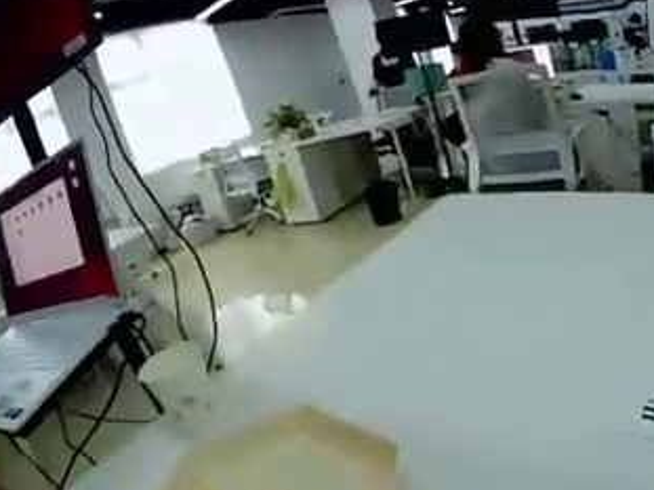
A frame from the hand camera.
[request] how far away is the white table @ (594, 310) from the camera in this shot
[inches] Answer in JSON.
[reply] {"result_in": 17.5}
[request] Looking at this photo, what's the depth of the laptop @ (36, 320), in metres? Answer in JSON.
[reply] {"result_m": 0.635}
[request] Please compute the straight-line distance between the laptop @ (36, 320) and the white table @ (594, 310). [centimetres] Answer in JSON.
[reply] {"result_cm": 83.0}
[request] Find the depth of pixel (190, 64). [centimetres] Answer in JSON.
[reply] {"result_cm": 494.9}
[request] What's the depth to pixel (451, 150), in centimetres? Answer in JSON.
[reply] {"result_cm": 413.3}
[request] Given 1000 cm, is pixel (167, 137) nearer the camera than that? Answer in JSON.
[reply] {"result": true}
